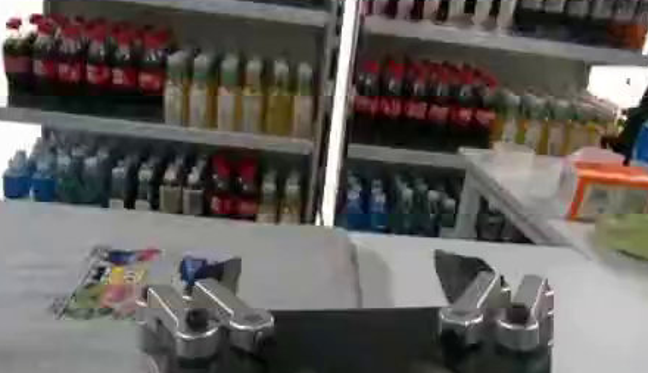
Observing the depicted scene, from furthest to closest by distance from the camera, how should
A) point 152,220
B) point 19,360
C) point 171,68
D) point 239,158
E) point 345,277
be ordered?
1. point 239,158
2. point 171,68
3. point 152,220
4. point 345,277
5. point 19,360

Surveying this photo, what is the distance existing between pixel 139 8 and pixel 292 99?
64.8 cm

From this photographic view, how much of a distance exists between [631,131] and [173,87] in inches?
48.18

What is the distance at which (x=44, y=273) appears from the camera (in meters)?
0.498

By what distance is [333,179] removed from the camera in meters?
1.322

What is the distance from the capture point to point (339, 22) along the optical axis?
3.967 feet

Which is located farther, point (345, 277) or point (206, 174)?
point (206, 174)

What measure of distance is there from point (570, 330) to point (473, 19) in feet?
3.544

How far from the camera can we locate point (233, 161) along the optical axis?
1532 millimetres

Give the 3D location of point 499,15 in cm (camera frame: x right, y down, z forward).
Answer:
(50.7, -49.2, 137.4)

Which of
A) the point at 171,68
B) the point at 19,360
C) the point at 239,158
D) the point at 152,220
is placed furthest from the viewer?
the point at 239,158

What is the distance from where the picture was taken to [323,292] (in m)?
0.532

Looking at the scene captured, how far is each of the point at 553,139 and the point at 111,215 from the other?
129.2 cm

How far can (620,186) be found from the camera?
837mm

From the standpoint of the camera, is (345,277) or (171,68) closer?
(345,277)

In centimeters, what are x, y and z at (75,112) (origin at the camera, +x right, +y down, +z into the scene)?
(-68.5, -20.3, 133.7)

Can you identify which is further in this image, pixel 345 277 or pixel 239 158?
pixel 239 158

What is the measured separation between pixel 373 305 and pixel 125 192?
3.680ft

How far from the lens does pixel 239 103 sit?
138.2cm

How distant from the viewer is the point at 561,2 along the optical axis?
1.367 m

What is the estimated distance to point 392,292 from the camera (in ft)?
1.804

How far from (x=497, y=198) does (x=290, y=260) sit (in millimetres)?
660

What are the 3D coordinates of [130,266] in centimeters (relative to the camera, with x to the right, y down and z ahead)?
(-21.0, 8.6, 53.3)
